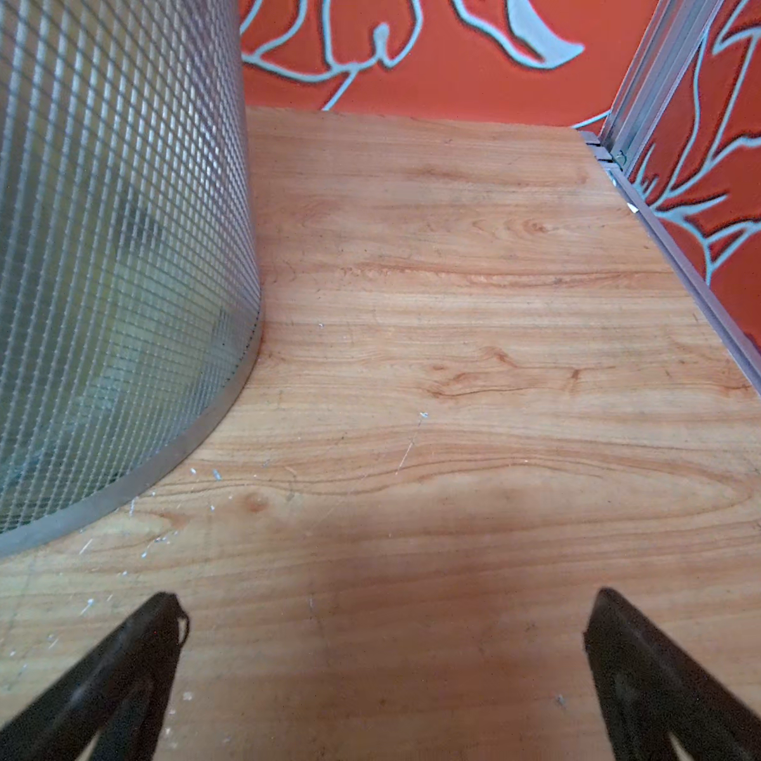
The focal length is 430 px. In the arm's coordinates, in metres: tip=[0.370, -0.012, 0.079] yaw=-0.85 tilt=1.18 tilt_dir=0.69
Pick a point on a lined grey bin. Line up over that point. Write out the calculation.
Lined grey bin: pixel (23, 289)
Going straight down, the gripper lands at: (372, 665)
Error right in the picture ≈ -0.089 m
Error up in the picture ≈ 0.054 m
Picture right, in the arm's axes = (cos(yaw), sin(yaw)) = (cos(-0.85), sin(-0.85)) = (0.660, -0.751)
Picture up, in the arm's axes = (-sin(yaw), cos(yaw)) = (0.751, 0.660)
Move = error right * picture right + error up * picture up = -0.089 * (0.660, -0.751) + 0.054 * (0.751, 0.660) = (-0.018, 0.102) m
New position = tip + move = (0.370, -0.012) + (-0.018, 0.102) = (0.352, 0.090) m
Distance to move = sqrt((-0.018)^2 + 0.102^2) = 0.104 m
Lined up before the move (within 0.02 m)? 0.104 >= 0.02, so no
